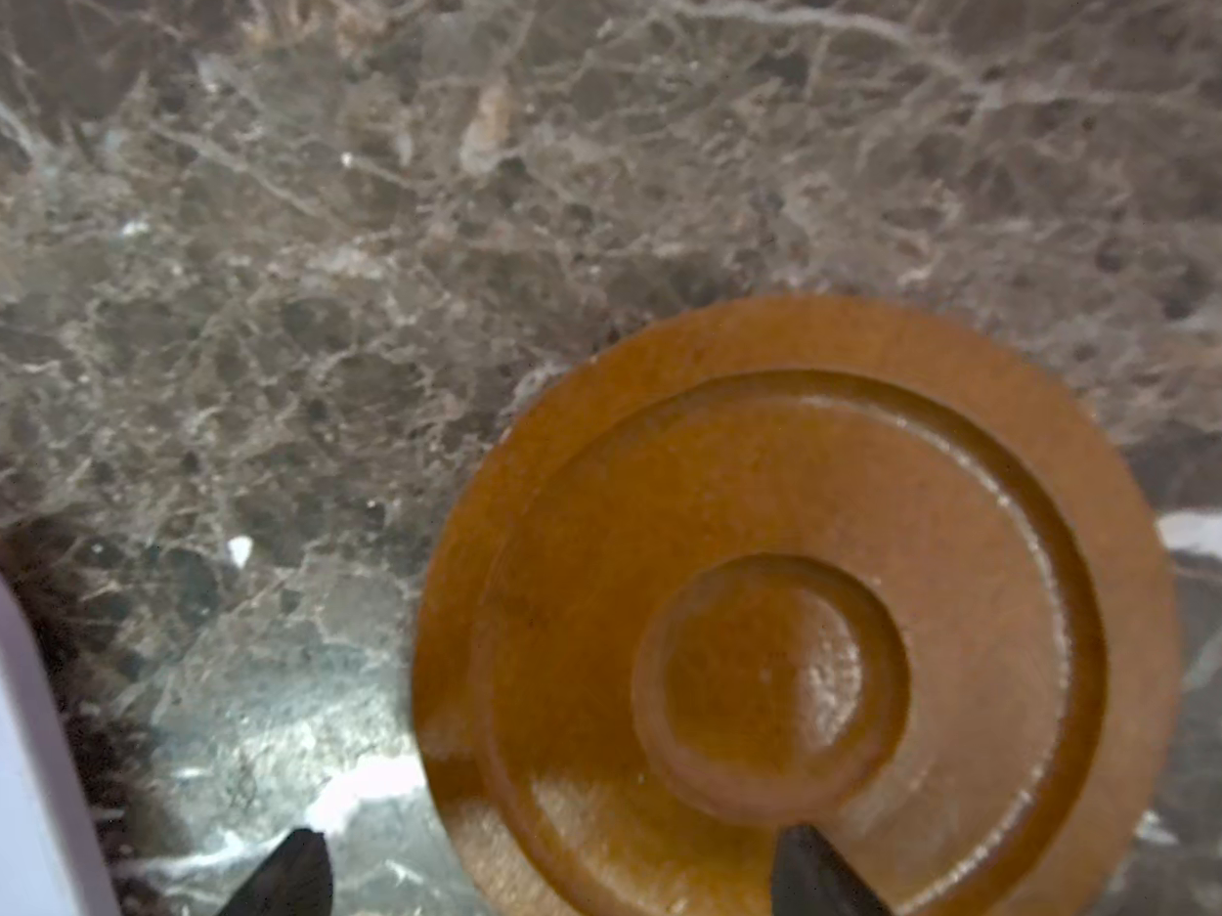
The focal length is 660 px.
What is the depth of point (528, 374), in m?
0.103
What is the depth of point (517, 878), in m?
0.108
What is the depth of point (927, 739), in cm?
9.9
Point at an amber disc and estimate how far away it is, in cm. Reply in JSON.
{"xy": [803, 575], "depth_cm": 9.9}
